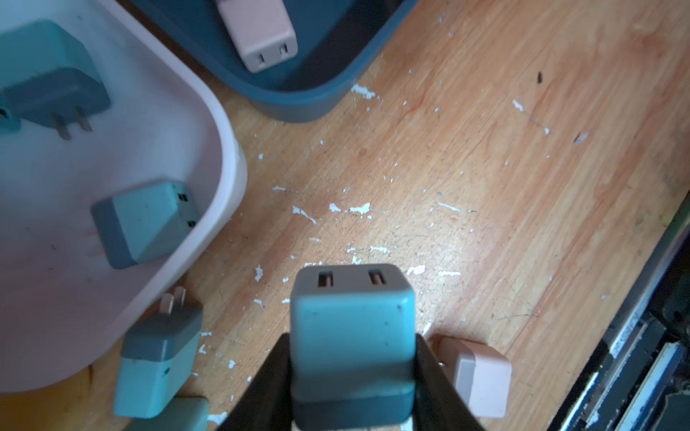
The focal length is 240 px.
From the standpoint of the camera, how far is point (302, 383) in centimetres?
7.3

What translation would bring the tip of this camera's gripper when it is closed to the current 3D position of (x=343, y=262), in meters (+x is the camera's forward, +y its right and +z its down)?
(0.093, -0.005, -0.011)

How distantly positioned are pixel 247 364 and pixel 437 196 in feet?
0.622

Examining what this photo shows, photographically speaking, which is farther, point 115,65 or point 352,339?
point 115,65

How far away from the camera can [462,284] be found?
0.657 ft

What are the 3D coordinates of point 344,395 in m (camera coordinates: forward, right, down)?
(0.074, -0.001, 0.054)

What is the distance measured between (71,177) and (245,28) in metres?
0.150

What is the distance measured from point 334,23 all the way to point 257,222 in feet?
0.511

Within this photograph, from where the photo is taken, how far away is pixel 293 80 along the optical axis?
0.182 meters

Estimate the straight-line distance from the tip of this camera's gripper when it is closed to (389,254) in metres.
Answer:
0.104

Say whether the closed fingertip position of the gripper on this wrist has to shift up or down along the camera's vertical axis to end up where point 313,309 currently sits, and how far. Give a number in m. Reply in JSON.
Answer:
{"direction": "up", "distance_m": 0.022}

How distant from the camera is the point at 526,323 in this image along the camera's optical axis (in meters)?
0.207

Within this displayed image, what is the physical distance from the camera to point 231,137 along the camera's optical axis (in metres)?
0.117

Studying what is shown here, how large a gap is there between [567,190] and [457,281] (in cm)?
12.7

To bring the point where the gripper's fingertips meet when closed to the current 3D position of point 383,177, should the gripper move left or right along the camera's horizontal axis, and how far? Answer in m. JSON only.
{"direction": "right", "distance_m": 0.028}

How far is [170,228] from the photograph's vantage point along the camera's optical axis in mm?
147

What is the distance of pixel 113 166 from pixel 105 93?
46 mm

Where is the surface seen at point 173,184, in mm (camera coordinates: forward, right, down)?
(153, -111, -14)

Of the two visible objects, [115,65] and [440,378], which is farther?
[115,65]

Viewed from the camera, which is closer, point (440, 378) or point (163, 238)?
point (440, 378)

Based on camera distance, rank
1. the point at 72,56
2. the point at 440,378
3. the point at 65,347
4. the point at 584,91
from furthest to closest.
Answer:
the point at 584,91
the point at 72,56
the point at 65,347
the point at 440,378

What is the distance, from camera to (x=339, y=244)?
0.188 m

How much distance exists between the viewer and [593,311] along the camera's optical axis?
21.5 centimetres

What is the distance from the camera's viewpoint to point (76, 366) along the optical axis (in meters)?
0.109

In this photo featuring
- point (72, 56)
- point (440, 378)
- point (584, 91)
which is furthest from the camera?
point (584, 91)

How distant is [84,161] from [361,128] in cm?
19.4

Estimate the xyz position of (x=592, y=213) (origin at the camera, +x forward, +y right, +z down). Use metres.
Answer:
(0.217, 0.219, 0.004)
